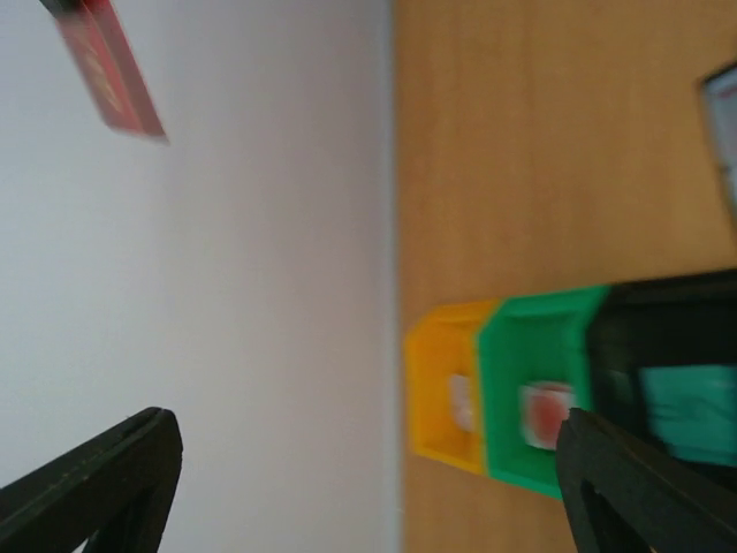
1. Ranking the spot at (336,240) and the spot at (541,366) by distance from the camera, which comes out farther?
spot at (336,240)
2. Ranking the spot at (500,82) and the spot at (594,444) by distance from the camera, which comes out farther?
spot at (500,82)
3. Ranking the spot at (656,35) and the spot at (263,353) by distance from the camera, which comes out farther?
spot at (263,353)
4. depth from camera for the spot at (464,65)
Give it in meters. Number only.
0.608
5. Q: distance between the spot at (594,444) and the spot at (464,65)? Give it in meters. Number only.
0.621
6. Report the point-to-point distance between the spot at (336,240) and the spot at (541,366). Give it in meters. Number only.
0.365
